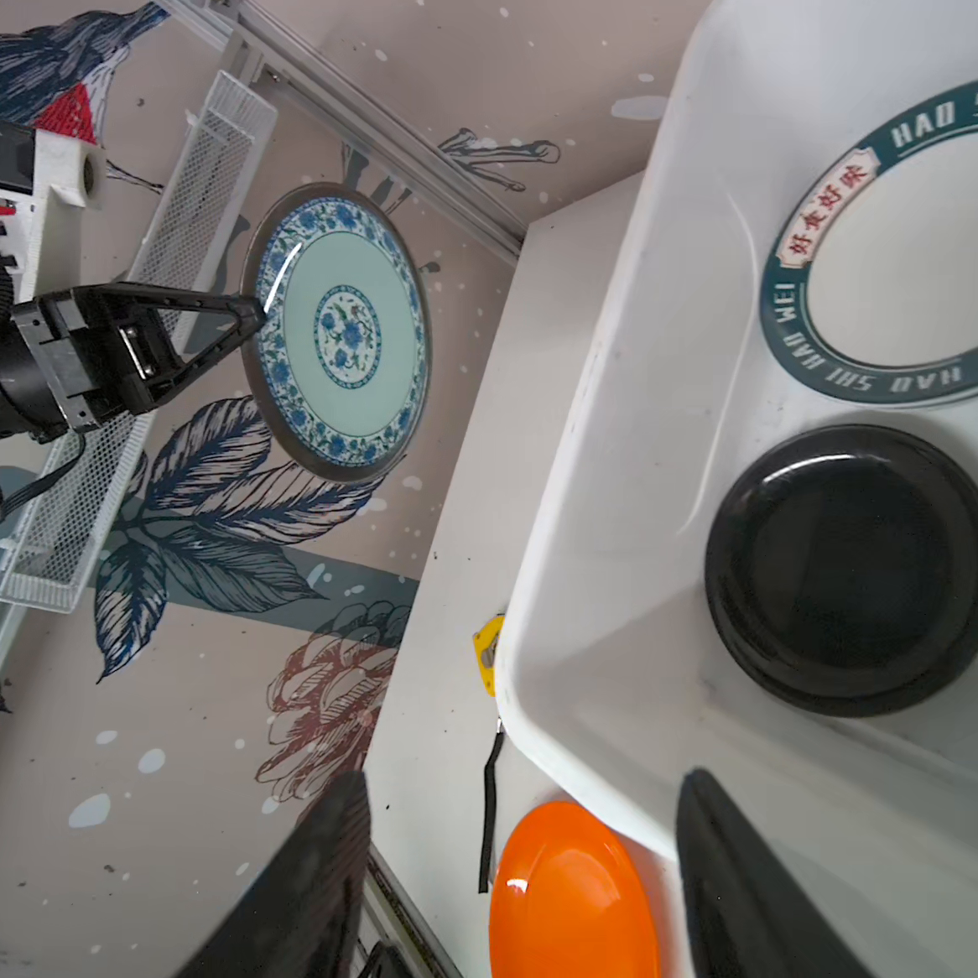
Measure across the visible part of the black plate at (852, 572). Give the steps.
Actual size ≈ 14.7 cm
Opposite edges: (853, 424), (853, 717)
Apparent size = 717 - 424 = 293 px
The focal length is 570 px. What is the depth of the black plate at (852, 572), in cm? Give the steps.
Distance from the camera = focal length · actual size / apparent size = 570 · 14.7 / 293 = 28.6 cm
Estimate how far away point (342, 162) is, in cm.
66.3
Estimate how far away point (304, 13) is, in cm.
56.8
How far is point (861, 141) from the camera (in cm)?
35.3
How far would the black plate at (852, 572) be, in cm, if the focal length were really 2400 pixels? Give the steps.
Distance from the camera = focal length · actual size / apparent size = 2400 · 14.7 / 293 = 120.4 cm
